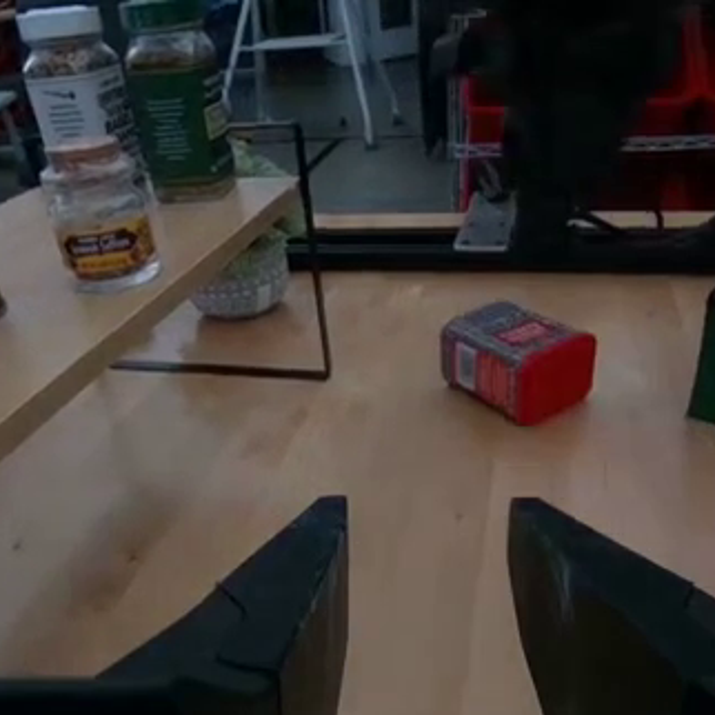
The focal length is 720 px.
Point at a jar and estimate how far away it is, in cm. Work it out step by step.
Location: (172, 65)
Edge pixels: (134, 106), (219, 90)
Size in the image = sqrt((219 - 134)^2 + (106 - 90)^2) = 86 px
Physical size: about 5.0 cm
Distance from the camera = focal length * physical size / size in the image = 720 * 5.0 / 86 = 41.9 cm
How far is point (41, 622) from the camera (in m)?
0.352
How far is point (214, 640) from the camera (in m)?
0.064
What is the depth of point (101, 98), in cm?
41.0
